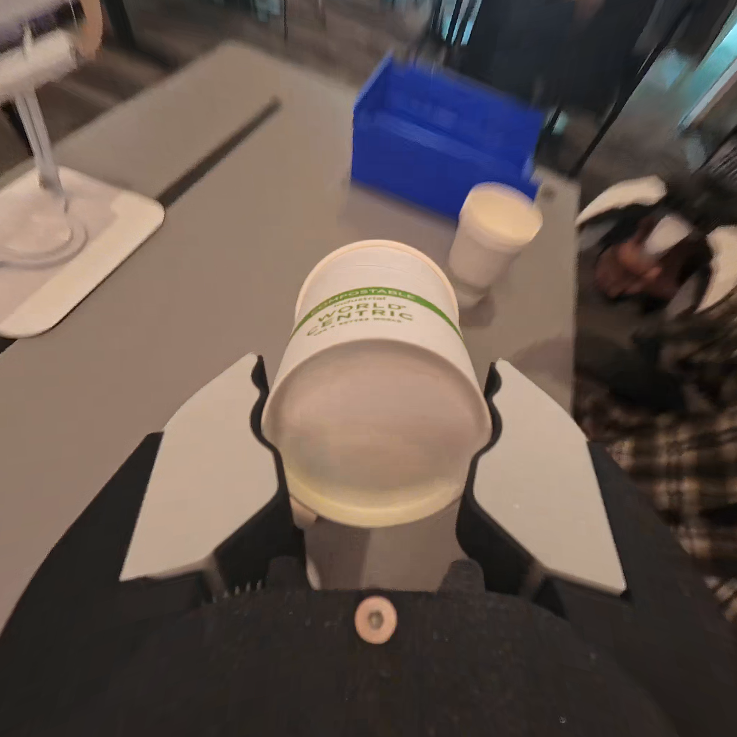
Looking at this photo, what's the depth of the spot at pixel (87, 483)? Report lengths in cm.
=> Approximately 29.1 cm
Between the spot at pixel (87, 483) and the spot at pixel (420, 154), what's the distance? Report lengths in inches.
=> Approximately 21.5 in
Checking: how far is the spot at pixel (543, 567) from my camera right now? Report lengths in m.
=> Approximately 0.058 m
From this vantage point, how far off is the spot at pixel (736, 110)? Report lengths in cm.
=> Approximately 293.0 cm
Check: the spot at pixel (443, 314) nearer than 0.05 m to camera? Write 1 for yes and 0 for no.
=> 0
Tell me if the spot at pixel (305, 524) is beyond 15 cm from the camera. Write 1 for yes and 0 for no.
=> 1
